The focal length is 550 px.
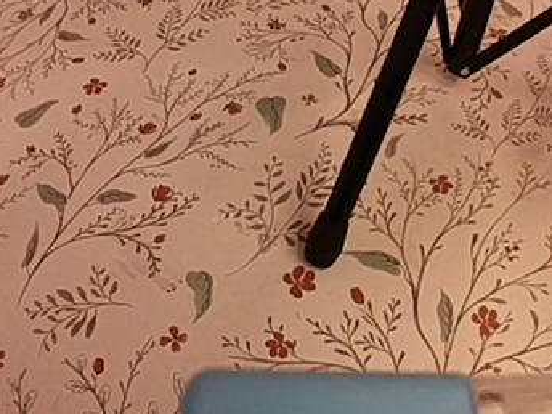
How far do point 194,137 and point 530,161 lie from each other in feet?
0.69

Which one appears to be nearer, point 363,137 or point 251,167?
point 363,137

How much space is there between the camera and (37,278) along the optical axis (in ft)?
0.88

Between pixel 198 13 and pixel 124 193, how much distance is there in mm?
180

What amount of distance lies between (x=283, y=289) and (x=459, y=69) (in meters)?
0.20

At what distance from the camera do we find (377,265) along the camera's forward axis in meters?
0.28

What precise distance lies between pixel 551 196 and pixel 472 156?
5.6cm

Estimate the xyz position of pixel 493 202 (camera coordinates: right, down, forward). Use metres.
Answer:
(0.126, -0.002, 0.301)

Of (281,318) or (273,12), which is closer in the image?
(281,318)

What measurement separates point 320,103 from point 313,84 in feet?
0.06

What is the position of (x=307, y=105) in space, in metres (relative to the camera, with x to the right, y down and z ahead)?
(0.020, -0.065, 0.347)

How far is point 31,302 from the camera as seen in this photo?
0.26 meters

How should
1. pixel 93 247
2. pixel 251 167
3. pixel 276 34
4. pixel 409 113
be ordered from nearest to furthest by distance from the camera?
pixel 93 247, pixel 251 167, pixel 409 113, pixel 276 34

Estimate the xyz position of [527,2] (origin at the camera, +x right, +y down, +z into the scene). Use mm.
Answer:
(227, -188, 439)

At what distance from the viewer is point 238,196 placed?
30.2cm

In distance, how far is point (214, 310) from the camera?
261 millimetres

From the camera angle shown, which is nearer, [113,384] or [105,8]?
[113,384]

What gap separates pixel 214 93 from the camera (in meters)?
0.35

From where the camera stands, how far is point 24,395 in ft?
0.76

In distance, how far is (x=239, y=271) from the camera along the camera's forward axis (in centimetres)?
27.4

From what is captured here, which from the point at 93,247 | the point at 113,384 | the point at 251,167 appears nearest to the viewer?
the point at 113,384

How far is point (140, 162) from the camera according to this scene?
0.32 m

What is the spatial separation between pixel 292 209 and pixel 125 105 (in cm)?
13.6
